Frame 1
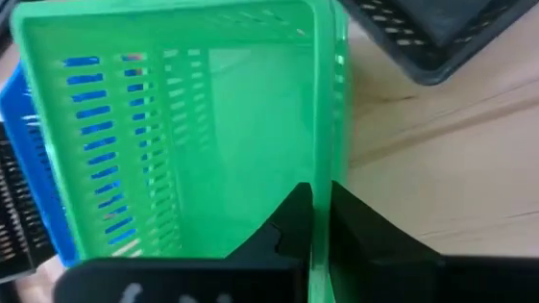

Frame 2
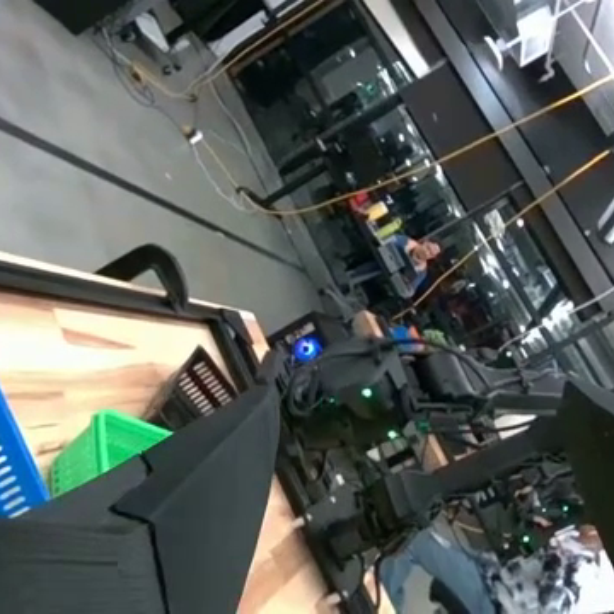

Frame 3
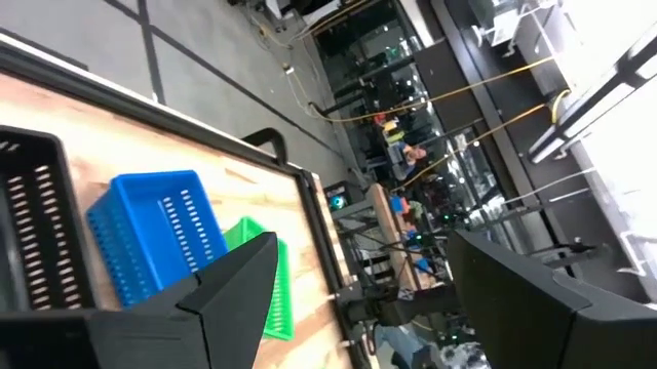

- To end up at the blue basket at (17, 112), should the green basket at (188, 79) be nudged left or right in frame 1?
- left
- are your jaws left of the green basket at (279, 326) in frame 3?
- no
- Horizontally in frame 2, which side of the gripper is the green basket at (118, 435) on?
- left
